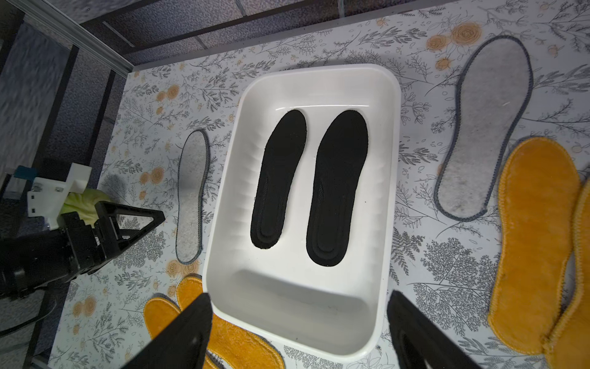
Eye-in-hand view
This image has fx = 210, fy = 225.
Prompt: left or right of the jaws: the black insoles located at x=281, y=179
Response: left

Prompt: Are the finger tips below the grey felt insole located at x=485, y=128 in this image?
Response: yes

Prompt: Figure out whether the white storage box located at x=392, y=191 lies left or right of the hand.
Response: right

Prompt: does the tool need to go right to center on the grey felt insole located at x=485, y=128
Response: yes

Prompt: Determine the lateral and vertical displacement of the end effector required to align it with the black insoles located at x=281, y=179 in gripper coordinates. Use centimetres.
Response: 2.9cm left and 6.1cm down

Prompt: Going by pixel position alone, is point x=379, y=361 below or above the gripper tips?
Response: below

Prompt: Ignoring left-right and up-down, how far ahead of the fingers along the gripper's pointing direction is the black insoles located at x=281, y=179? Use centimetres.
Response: 25.9cm

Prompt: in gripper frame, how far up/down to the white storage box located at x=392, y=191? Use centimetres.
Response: 2.6cm down

